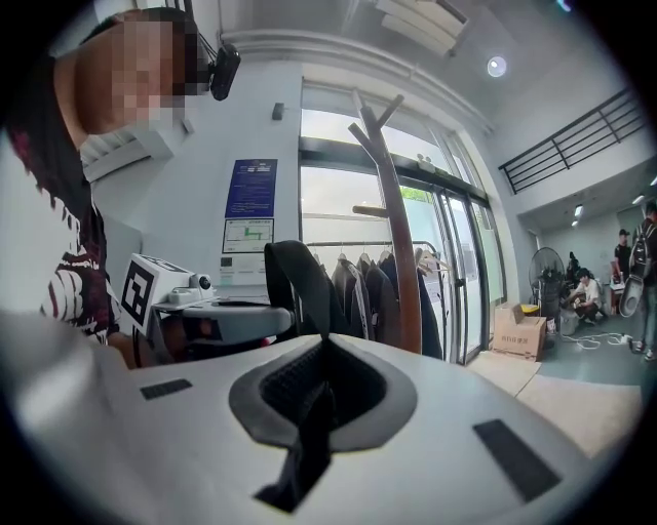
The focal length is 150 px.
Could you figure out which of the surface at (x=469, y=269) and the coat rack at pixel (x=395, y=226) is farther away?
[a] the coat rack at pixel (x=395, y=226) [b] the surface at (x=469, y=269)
b
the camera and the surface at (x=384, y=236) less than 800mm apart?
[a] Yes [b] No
b
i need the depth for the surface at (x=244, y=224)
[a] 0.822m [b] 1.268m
a
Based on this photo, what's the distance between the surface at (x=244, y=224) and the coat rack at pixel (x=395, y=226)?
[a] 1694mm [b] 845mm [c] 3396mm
b
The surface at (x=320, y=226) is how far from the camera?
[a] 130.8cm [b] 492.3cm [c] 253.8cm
a
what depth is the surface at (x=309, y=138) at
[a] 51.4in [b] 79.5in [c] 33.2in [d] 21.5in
a
